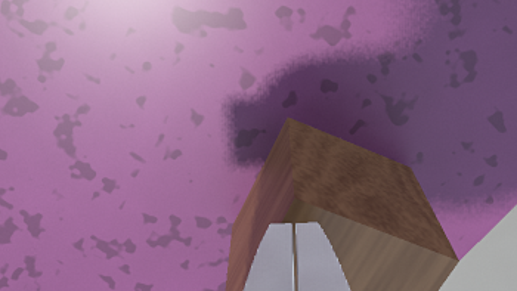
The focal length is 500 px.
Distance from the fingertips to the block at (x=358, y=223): 0.017 m.
